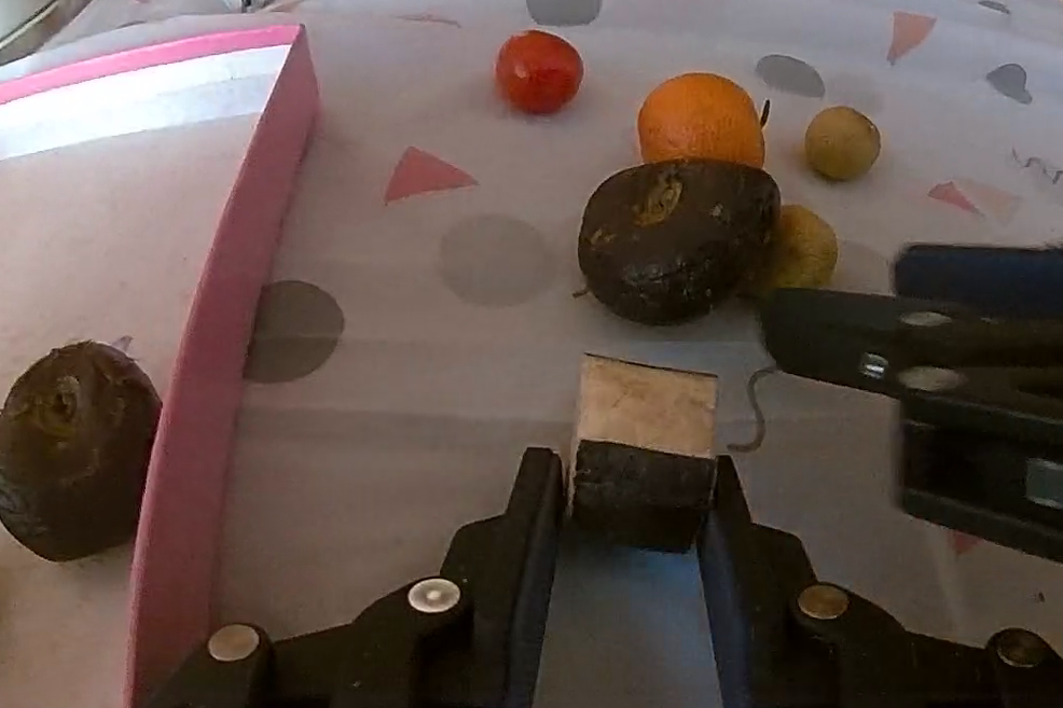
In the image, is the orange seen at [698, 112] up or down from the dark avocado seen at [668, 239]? Up
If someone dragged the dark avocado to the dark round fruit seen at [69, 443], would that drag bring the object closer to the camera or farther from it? Closer
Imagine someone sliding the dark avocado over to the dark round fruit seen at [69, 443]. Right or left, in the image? Left
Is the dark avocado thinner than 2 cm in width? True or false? False
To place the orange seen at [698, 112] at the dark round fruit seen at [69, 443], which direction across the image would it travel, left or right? Left
